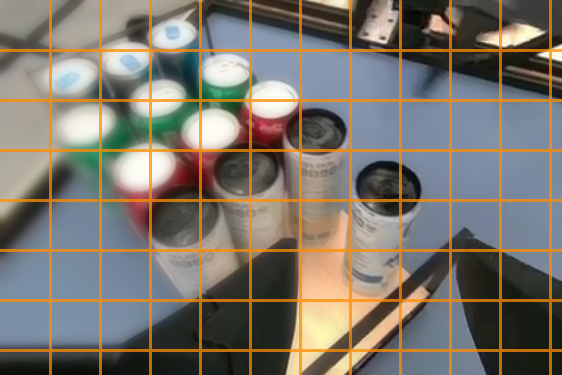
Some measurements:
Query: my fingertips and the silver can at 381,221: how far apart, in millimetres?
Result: 247 millimeters
